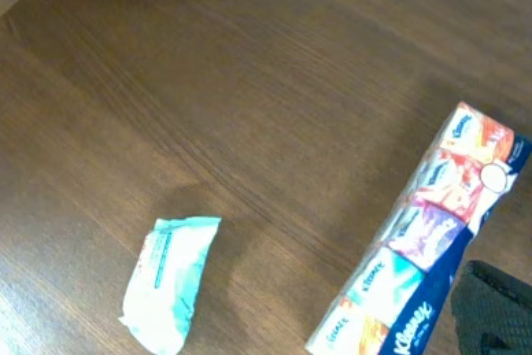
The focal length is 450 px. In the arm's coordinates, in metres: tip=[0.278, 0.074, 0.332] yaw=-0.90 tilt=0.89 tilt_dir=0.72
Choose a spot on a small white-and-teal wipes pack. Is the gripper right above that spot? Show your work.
Small white-and-teal wipes pack: at (165, 280)
Spot straight below the gripper: (259, 323)
Error right in the image ≈ -0.081 m
Error up in the image ≈ 0.033 m
Image right, in the arm's axes = (cos(yaw), sin(yaw)) = (cos(-0.90), sin(-0.90)) = (0.622, -0.783)
Image up, in the arm's axes = (-sin(yaw), cos(yaw)) = (0.783, 0.622)
Move = error right × image right + error up × image up = -0.081 × (0.622, -0.783) + 0.033 × (0.783, 0.622) = (-0.025, 0.084) m
Goal = tip + move = (0.278, 0.074) + (-0.025, 0.084) = (0.253, 0.158) m
Length of the move = √((-0.025)² + 0.084²) = 0.088 m
Lined up (within 0.02 m)? 0.088 ≥ 0.02, so no
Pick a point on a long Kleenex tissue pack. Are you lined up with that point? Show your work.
Long Kleenex tissue pack: at (369, 337)
Spot straight below the gripper: (259, 323)
Error right in the image ≈ 0.087 m
Error up in the image ≈ -0.011 m
Image right, in the arm's axes = (cos(yaw), sin(yaw)) = (cos(-0.90), sin(-0.90)) = (0.622, -0.783)
Image up, in the arm's axes = (-sin(yaw), cos(yaw)) = (0.783, 0.622)
Move = error right × image right + error up × image up = 0.087 × (0.622, -0.783) + (-0.011) × (0.783, 0.622) = (0.046, -0.075) m
Goal = tip + move = (0.278, 0.074) + (0.046, -0.075) = (0.324, -0.001) m
Length of the move = √(0.046² + (-0.075)²) = 0.088 m
Lined up (within 0.02 m)? 0.088 ≥ 0.02, so no
